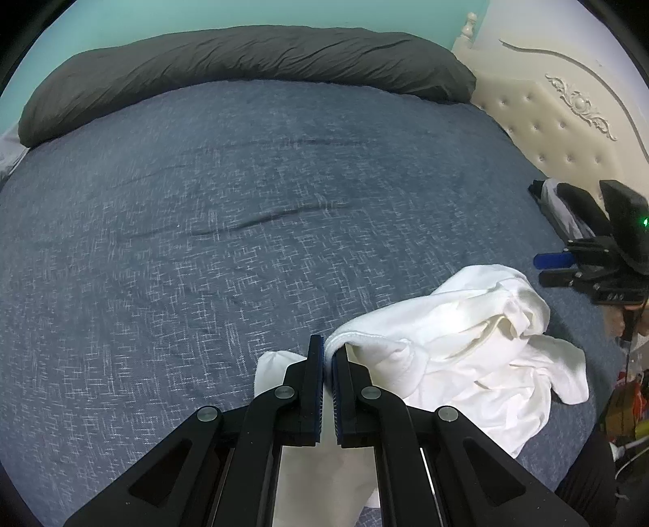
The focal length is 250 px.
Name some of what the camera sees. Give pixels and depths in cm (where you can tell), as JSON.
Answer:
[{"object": "white garment", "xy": [466, 348]}, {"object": "dark grey bolster", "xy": [243, 65], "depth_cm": 52.6}, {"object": "tufted cream headboard", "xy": [560, 122]}]

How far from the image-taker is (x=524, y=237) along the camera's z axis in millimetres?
409

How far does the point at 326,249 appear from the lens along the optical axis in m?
0.284

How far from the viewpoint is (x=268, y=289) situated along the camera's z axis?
242 mm

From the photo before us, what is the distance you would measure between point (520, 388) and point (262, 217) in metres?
0.375

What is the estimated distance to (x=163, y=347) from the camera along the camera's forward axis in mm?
185

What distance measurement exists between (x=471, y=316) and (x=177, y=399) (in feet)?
0.811

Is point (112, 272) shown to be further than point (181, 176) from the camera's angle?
No

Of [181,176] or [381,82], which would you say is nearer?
[181,176]

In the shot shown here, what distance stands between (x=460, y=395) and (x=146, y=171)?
516 millimetres

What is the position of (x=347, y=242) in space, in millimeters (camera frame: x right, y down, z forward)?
(27, -37, 296)

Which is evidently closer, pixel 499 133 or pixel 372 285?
pixel 372 285

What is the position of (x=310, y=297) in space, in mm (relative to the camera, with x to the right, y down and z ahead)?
(-15, 24, 247)

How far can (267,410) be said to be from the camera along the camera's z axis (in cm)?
7.1

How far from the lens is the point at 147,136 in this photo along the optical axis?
0.356 meters

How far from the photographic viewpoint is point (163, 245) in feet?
0.792

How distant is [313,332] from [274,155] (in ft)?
0.949

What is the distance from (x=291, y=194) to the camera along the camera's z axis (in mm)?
320
